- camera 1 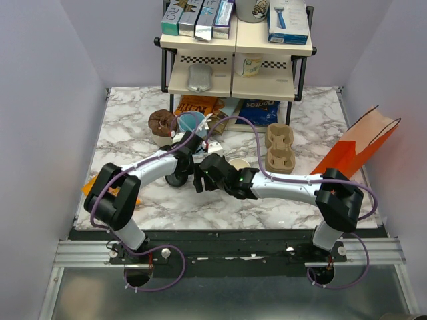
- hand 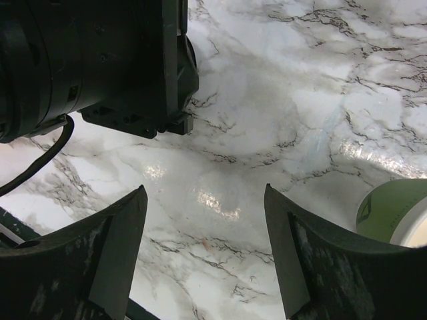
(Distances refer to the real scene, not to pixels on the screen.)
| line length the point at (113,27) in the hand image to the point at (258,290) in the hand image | 22.2 centimetres |
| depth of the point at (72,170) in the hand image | 27.3 centimetres |
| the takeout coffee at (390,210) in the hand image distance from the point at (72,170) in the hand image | 27.8 centimetres |
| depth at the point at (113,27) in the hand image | 9.1 centimetres |
